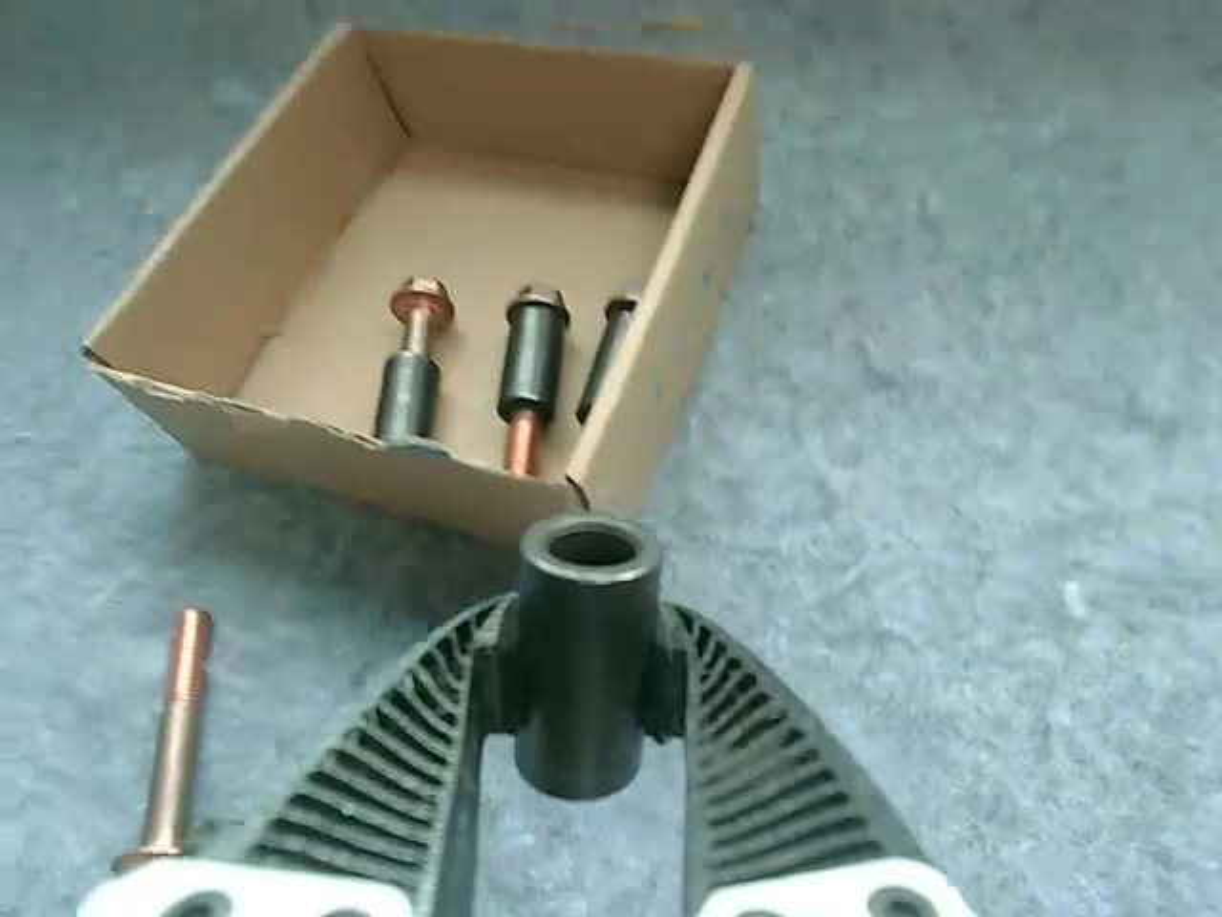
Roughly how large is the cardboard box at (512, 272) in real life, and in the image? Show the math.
Real size ≈ 16.2 cm
Edges: (205, 187), (713, 328)
Size in the image = √((713 − 205)² + (328 − 187)²) = 527 px
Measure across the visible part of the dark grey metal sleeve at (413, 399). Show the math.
Real size ≈ 1.6 cm
Edges: (381, 395), (433, 403)
Size in the image = √((433 − 381)² + (403 − 395)²) = 53 px
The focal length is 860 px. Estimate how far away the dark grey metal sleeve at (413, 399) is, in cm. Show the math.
Distance from the camera = focal length × real size ÷ size in the image = 860 × 1.6 ÷ 53 = 26.0 cm
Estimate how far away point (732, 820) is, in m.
0.08
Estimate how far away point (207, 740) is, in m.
0.23
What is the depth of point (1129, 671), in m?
0.20
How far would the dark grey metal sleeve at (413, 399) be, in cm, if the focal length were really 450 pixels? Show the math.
Distance from the camera = focal length × real size ÷ size in the image = 450 × 1.6 ÷ 53 = 13.6 cm
